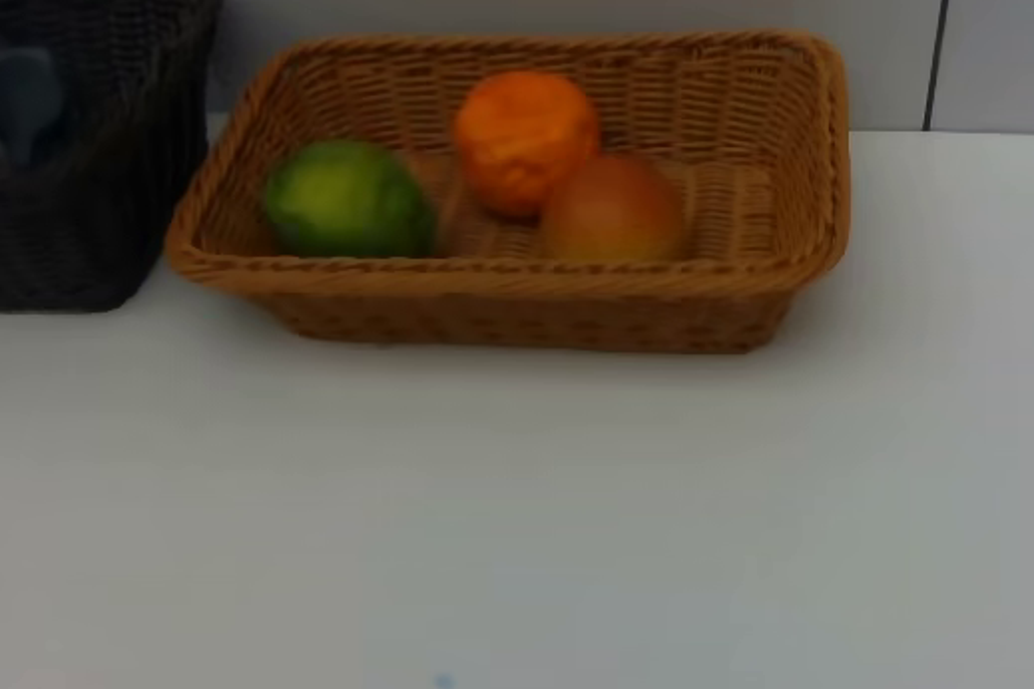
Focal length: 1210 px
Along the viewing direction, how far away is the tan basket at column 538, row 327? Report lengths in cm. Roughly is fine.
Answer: Maybe 55 cm.
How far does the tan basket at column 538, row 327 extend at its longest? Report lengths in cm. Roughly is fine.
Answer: Looks like 30 cm.
